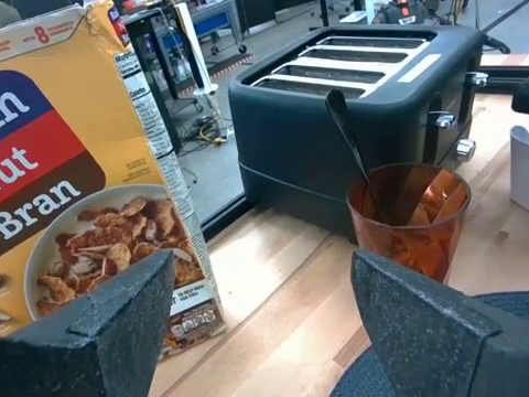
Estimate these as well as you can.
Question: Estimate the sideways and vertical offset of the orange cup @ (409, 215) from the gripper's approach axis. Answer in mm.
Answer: right 157 millimeters; down 71 millimeters

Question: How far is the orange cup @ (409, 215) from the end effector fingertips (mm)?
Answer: 276 millimeters

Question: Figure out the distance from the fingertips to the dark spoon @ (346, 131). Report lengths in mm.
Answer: 234 millimeters

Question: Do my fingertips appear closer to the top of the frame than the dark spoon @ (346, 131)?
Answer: no

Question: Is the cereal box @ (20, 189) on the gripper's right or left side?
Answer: left

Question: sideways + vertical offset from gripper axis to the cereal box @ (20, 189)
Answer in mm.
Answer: left 163 millimeters; down 24 millimeters

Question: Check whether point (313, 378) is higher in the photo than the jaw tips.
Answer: no

